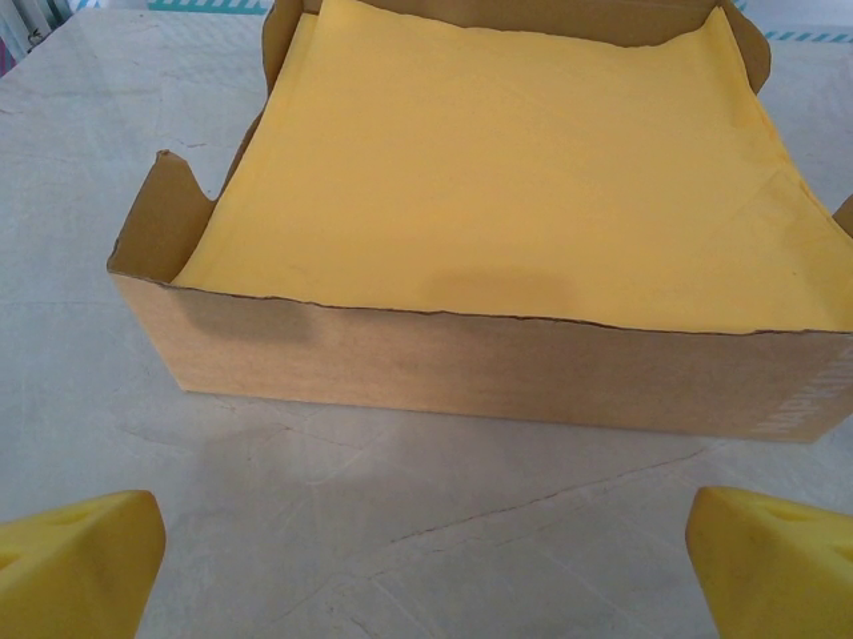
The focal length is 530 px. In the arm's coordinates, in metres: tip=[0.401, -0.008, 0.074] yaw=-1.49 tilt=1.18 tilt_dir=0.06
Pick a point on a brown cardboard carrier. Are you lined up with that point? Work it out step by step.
Brown cardboard carrier: pixel (768, 385)
Where the gripper would land, going straight down: (414, 599)
Gap right in the picture ≈ 0.093 m
Gap up in the picture ≈ 0.043 m
Picture right, in the arm's axes = (cos(yaw), sin(yaw)) = (cos(-1.49), sin(-1.49)) = (0.081, -0.997)
Picture up, in the arm's axes = (-sin(yaw), cos(yaw)) = (0.997, 0.081)
Move = gap right × picture right + gap up × picture up = 0.093 × (0.081, -0.997) + 0.043 × (0.997, 0.081) = (0.050, -0.089) m
Goal = tip + move = (0.401, -0.008) + (0.050, -0.089) = (0.451, -0.097) m
Distance to move = √(0.050² + (-0.089)²) = 0.102 m
Lined up (within 0.02 m)? 0.102 ≥ 0.02, so no
